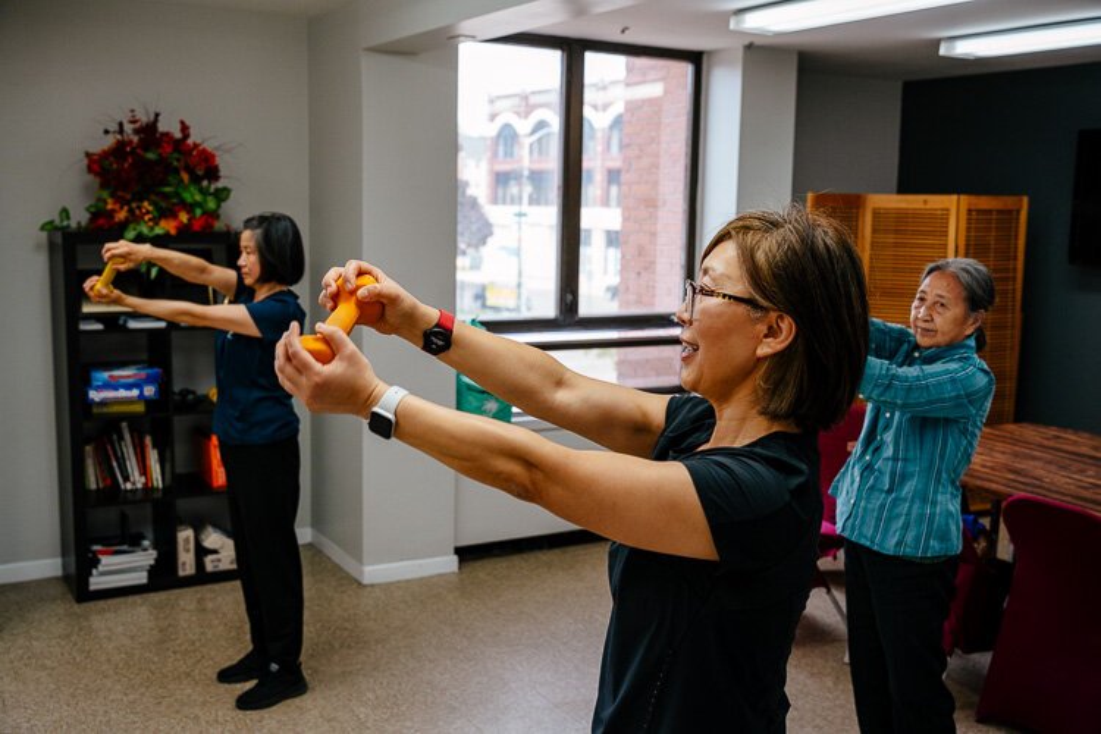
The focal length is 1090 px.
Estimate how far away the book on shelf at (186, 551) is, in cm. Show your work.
Endpoints: (185, 525), (186, 576)
Actual size ≈ 22.6 cm
Size in pixels = √((186 - 185)² + (576 - 525)²) = 51 px
Distance from the camera = focal length · actual size / size in pixels = 1090 · 22.6 / 51 = 483.0 cm
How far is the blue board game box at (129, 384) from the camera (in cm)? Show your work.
Endpoints: (86, 387), (162, 383)
Actual size ≈ 32.1 cm
Size in pixels = √((162 - 86)² + (387 - 383)²) = 76 px
Distance from the camera = focal length · actual size / size in pixels = 1090 · 32.1 / 76 = 460.4 cm
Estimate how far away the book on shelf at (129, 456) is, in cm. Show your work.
Endpoints: (83, 456), (161, 456)
Actual size ≈ 33.7 cm
Size in pixels = 161 - 83 = 78 px
Distance from the camera = focal length · actual size / size in pixels = 1090 · 33.7 / 78 = 470.9 cm
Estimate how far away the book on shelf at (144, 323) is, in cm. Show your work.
Endpoints: (121, 323), (167, 324)
Actual size ≈ 19.6 cm
Size in pixels = √((167 - 121)² + (324 - 323)²) = 46 px
Distance from the camera = focal length · actual size / size in pixels = 1090 · 19.6 / 46 = 464.4 cm
